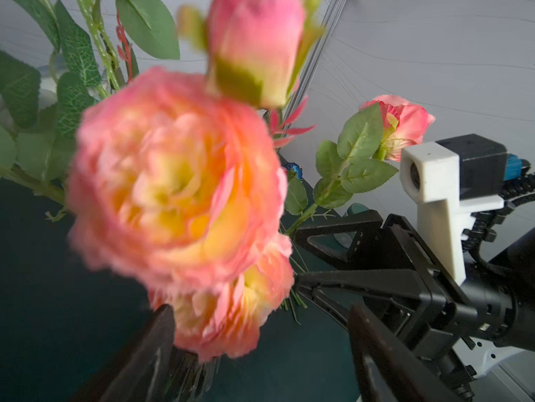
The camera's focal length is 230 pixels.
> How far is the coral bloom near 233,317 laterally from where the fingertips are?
Roughly 1.2 centimetres to the left.
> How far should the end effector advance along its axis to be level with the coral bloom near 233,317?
About 0.6 centimetres.
